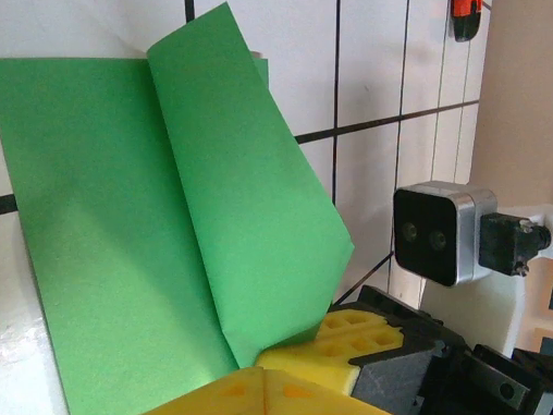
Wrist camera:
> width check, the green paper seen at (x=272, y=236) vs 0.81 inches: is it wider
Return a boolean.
True
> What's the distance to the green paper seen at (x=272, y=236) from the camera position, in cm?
13.3 centimeters
